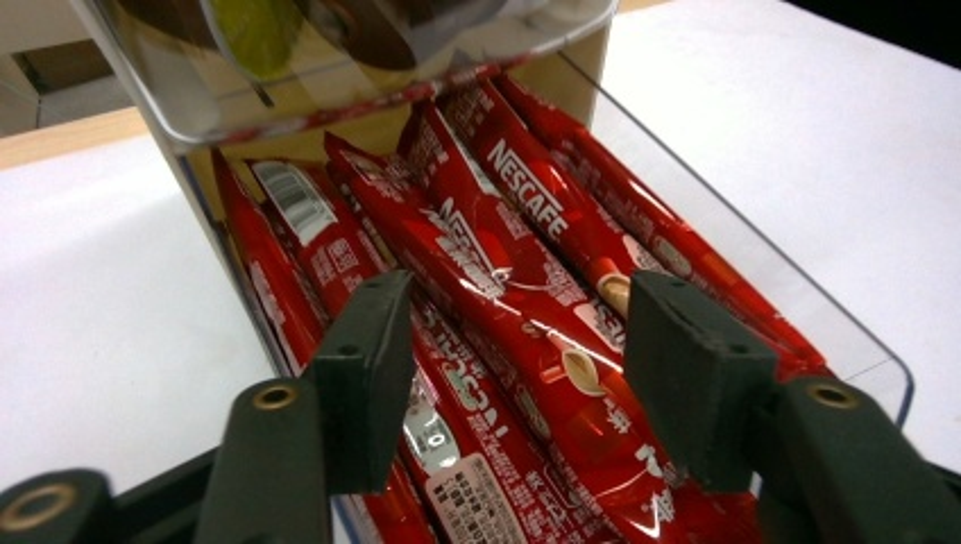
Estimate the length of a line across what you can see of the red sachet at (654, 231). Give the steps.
Physical size ≈ 1.2 cm
Edge pixels: (643, 243), (673, 211)
Apparent size = √((673 − 643)² + (243 − 211)²) = 44 px
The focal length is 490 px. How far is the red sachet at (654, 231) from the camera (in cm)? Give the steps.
Distance from the camera = focal length × physical size ÷ apparent size = 490 × 1.2 ÷ 44 = 13.4 cm
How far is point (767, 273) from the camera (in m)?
0.215
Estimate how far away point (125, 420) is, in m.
0.172
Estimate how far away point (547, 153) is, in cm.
15.2
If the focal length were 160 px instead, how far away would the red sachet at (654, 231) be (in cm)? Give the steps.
Distance from the camera = focal length × physical size ÷ apparent size = 160 × 1.2 ÷ 44 = 4.4 cm
